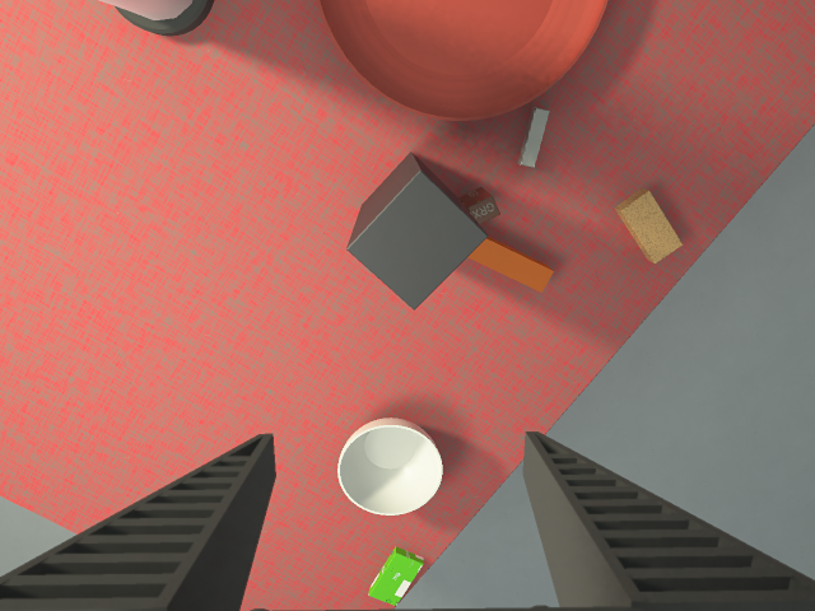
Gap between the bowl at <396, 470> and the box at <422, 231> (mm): 171
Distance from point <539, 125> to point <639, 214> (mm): 130
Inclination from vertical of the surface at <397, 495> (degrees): 23
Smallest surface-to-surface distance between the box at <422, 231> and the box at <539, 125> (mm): 65
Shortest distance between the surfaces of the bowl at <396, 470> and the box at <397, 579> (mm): 91
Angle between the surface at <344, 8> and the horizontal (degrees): 26
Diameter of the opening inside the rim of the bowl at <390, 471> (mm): 104
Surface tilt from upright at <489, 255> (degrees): 90
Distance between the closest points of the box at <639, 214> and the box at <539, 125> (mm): 93
